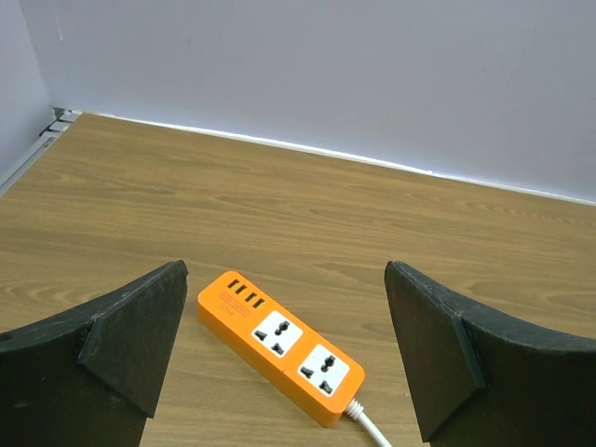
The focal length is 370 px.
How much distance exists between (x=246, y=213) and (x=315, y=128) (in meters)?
0.212

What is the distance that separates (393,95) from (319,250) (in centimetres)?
27.6

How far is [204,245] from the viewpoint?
1.341 ft

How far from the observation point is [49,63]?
0.524m

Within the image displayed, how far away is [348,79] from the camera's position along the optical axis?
53.2 cm

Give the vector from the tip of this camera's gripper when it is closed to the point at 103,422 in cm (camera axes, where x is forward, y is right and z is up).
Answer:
(-6.1, -4.2, -3.1)

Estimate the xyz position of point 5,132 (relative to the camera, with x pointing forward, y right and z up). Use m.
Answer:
(0.475, -0.389, 0.127)

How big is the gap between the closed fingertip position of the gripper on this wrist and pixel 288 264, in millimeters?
265

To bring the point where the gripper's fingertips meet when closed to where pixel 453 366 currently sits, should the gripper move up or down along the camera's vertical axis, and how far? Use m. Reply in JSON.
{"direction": "down", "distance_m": 0.017}

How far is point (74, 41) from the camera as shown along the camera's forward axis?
0.503 metres

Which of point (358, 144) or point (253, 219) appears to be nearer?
point (253, 219)

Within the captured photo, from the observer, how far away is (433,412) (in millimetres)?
102

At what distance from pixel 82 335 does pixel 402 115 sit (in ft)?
1.857

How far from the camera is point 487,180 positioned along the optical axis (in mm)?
638

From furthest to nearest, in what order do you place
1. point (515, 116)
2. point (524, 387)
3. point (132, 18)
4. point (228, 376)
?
point (515, 116) → point (132, 18) → point (228, 376) → point (524, 387)

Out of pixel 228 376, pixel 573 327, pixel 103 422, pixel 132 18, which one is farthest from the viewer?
pixel 132 18

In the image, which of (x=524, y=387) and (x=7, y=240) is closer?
(x=524, y=387)

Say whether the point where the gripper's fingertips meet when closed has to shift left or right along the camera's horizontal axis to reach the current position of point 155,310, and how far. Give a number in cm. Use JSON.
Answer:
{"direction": "left", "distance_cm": 4.2}

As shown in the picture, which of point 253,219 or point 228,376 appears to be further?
point 253,219

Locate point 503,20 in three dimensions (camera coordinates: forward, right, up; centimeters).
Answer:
(47.1, 26.5, 27.3)

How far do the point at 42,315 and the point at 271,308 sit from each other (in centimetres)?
20.1

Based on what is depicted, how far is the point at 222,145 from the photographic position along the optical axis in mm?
555

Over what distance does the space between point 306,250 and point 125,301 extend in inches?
13.32

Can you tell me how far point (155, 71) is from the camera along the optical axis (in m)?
0.529

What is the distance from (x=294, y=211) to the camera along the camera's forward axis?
1.570ft

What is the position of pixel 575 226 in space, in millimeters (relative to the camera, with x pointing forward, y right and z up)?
(585, 445, 3)

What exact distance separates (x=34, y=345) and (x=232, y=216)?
0.386 metres
